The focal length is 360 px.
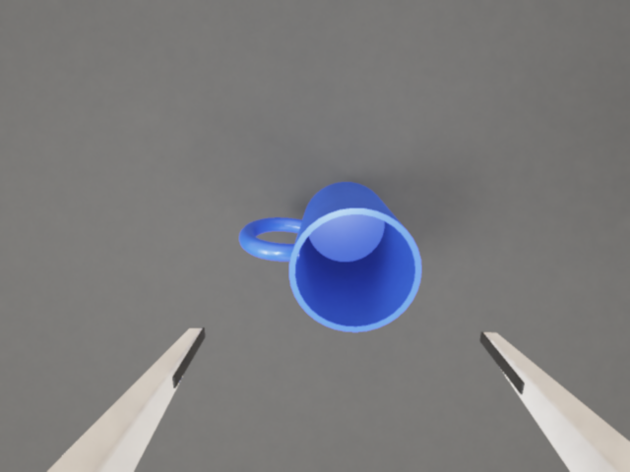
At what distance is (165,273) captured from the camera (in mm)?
309

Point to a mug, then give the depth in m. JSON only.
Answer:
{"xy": [345, 258], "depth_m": 0.295}

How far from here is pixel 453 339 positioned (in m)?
0.315

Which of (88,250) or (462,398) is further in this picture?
(462,398)

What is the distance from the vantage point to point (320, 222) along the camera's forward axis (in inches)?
7.07

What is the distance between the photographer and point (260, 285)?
309mm

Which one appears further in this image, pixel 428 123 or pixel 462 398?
pixel 462 398

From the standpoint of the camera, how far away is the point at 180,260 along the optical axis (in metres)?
0.305

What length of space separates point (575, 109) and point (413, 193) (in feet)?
0.420

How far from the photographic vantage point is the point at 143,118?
27.6cm

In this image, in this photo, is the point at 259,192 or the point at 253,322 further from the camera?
the point at 253,322

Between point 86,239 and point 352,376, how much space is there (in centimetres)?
26.0

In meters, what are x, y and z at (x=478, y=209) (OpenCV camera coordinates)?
(0.129, -0.021, 0.285)

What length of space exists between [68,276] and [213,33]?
235mm

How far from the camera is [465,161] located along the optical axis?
275 millimetres

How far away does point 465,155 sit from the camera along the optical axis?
0.274m

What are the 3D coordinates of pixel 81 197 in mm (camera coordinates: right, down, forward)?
(-190, -32, 294)

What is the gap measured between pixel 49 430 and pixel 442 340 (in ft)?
1.281
